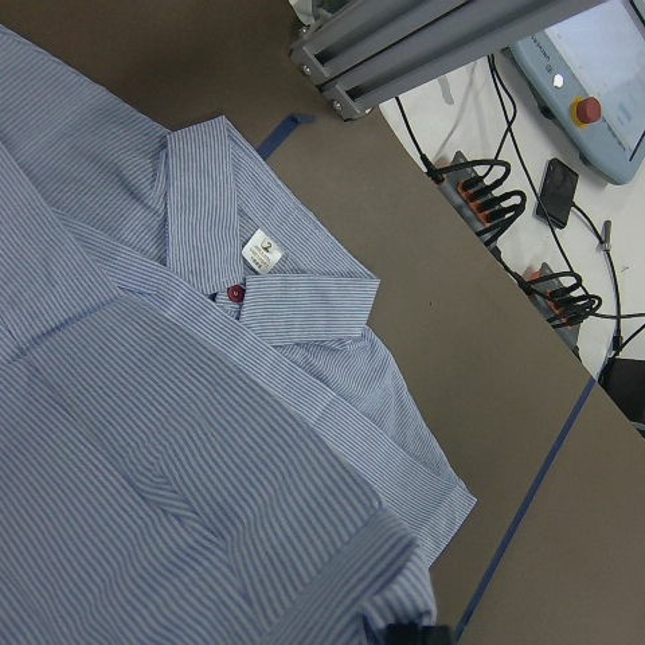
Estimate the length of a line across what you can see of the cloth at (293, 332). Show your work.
Actual size ≈ 47.5 cm
Edges: (10, 32), (465, 514)
Size in pixels = √((465 − 10)² + (514 − 32)²) = 663 px
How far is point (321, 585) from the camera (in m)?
0.205
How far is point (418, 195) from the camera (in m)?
0.519
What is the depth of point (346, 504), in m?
0.221
